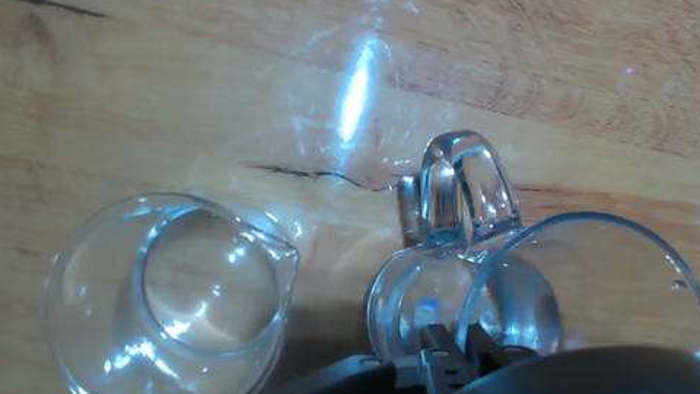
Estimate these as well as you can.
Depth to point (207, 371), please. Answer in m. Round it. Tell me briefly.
Somewhere near 0.34 m.
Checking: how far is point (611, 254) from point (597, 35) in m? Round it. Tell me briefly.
Roughly 0.11 m in a straight line.
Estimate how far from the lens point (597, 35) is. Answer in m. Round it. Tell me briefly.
Somewhere near 0.35 m.
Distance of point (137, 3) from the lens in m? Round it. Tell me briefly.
Looks like 0.34 m.
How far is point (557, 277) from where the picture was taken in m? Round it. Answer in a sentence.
Point (557, 277) sits about 0.33 m away.
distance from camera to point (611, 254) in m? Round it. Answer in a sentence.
It's 0.34 m away.
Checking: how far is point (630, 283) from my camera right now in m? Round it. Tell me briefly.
Looks like 0.34 m.
